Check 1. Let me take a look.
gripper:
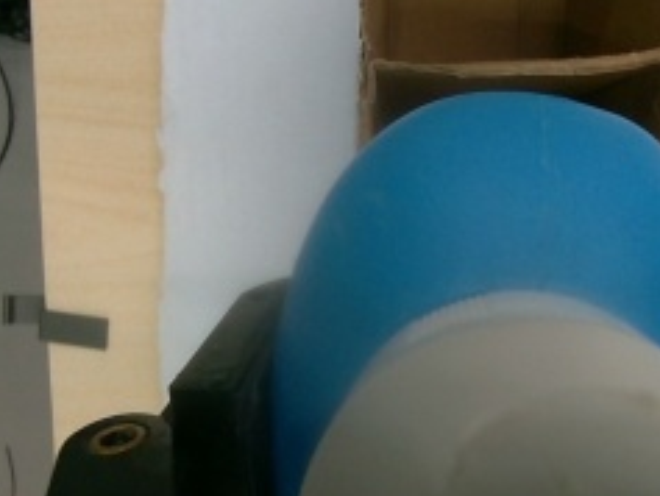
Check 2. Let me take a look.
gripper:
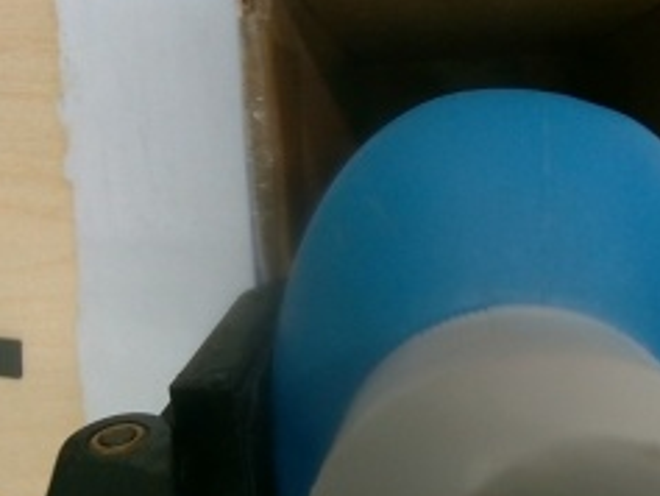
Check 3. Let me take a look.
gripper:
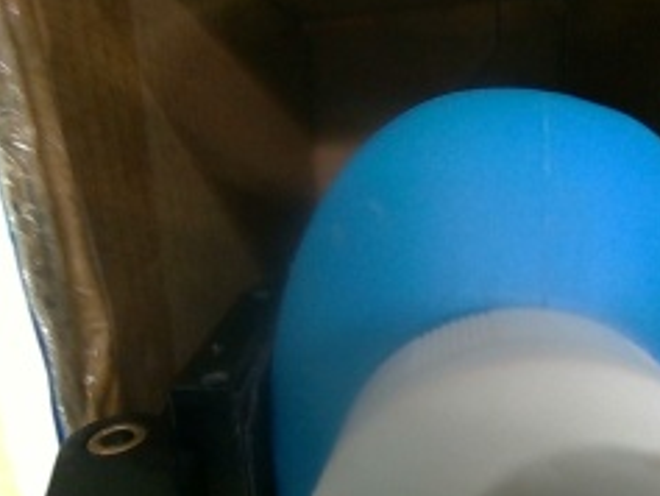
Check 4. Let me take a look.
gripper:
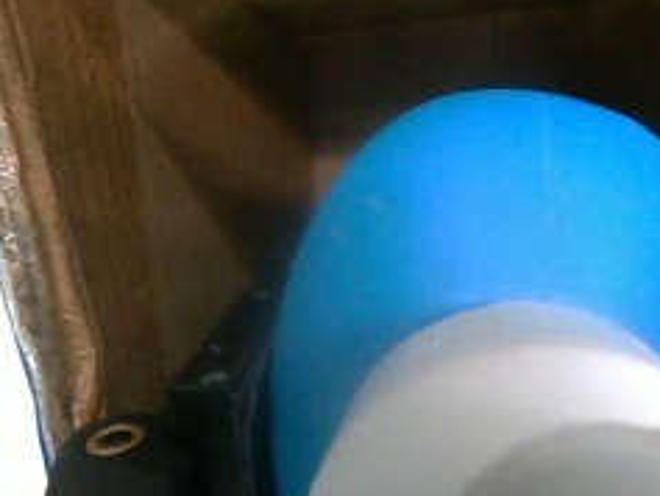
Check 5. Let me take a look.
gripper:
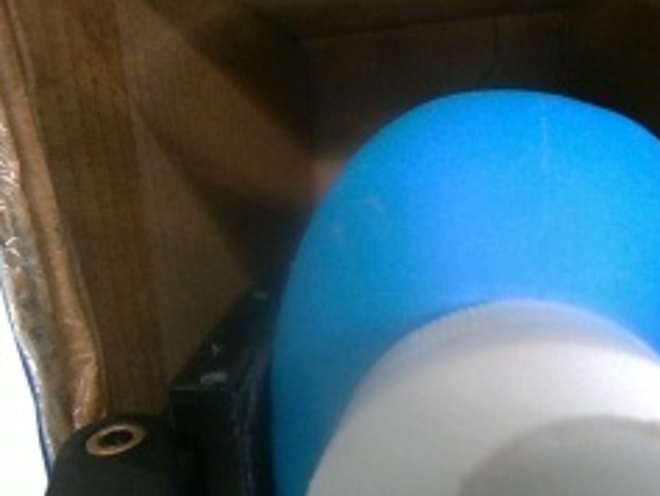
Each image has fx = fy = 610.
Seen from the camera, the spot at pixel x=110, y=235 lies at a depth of 0.084 meters.
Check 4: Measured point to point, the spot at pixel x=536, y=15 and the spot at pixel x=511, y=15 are 0.009 meters apart.
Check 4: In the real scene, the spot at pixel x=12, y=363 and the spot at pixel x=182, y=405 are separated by 0.255 meters, point to point.
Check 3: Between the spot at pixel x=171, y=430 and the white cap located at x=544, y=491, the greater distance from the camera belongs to the spot at pixel x=171, y=430.
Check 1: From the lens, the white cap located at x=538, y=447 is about 0.049 meters away.
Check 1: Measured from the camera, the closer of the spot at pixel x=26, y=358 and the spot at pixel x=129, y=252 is the spot at pixel x=129, y=252.
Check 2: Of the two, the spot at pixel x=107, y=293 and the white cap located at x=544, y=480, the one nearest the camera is the white cap located at x=544, y=480.
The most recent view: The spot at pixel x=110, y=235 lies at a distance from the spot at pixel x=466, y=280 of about 0.047 meters.
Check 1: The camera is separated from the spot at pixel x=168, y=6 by 0.380 meters.
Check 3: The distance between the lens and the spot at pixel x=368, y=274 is 0.074 meters.
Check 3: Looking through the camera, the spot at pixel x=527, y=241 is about 0.069 meters away.
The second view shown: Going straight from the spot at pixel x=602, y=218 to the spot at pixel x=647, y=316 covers 0.013 meters.
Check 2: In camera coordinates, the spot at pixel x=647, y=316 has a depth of 0.070 meters.
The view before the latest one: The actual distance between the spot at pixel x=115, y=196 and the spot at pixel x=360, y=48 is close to 0.155 meters.
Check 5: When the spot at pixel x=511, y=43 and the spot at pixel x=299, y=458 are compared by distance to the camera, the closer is the spot at pixel x=299, y=458.
